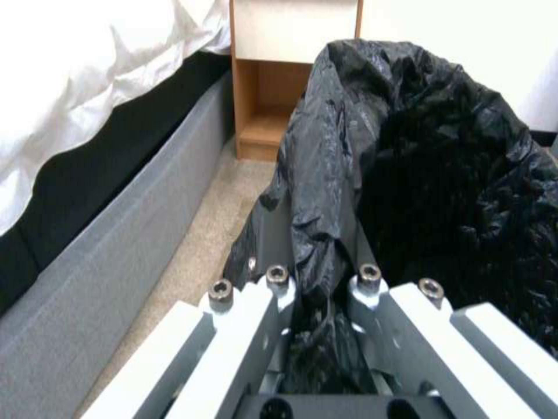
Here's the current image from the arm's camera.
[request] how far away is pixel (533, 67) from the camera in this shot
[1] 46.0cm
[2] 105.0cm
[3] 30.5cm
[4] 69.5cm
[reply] 2
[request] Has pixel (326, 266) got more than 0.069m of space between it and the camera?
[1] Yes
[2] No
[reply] 1
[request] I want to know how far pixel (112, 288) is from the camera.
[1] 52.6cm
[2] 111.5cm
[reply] 1
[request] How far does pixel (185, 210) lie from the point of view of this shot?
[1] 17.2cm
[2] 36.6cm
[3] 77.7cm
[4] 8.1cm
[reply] 3
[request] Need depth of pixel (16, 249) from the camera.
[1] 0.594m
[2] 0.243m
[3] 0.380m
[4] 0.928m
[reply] 3
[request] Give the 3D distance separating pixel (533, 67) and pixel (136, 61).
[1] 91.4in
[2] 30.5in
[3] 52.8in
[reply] 3
